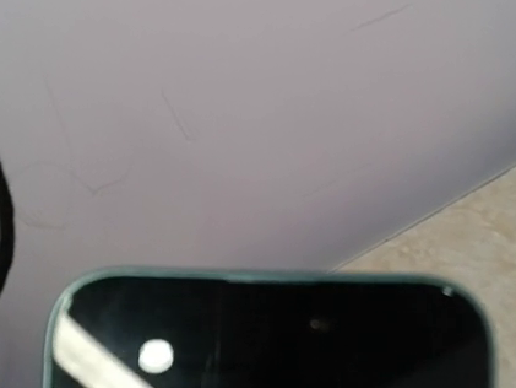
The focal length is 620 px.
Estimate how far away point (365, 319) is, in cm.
8.9
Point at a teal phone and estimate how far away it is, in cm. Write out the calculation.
Pixel: (179, 368)
Endpoints: (45, 369), (492, 369)
Span in the image = 492 - 45 = 447 px
Actual span ≈ 6.9 cm
Distance from the camera = focal length × actual span / span in the image = 620 × 6.9 / 447 = 9.6 cm
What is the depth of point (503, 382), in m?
0.394
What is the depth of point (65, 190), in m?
0.445
